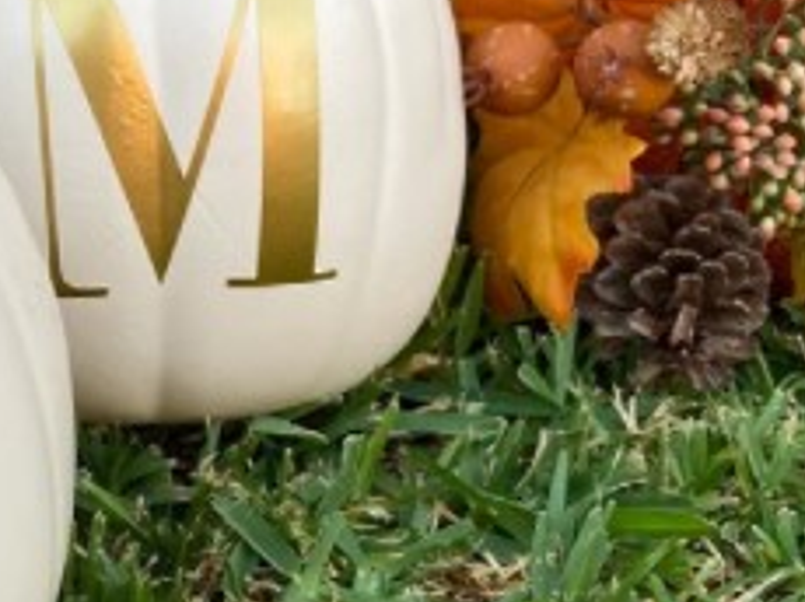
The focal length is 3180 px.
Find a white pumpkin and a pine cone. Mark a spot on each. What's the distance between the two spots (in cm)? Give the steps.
White pumpkin: at (187, 82), depth ≈ 69.6 cm
Pine cone: at (677, 278), depth ≈ 76.6 cm
Gap across the image ≈ 13.0 cm
Depth gap = 76.6 - 69.6 = 7.0 cm
Distance = sqrt(gap across the image^2 + depth gap^2) = sqrt(13.0^2 + 7.0^2) = 14.8 cm
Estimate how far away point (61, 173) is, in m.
0.70
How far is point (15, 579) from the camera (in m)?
0.60
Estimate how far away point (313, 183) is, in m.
0.70
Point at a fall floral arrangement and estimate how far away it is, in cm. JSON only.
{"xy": [705, 82], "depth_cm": 76.4}
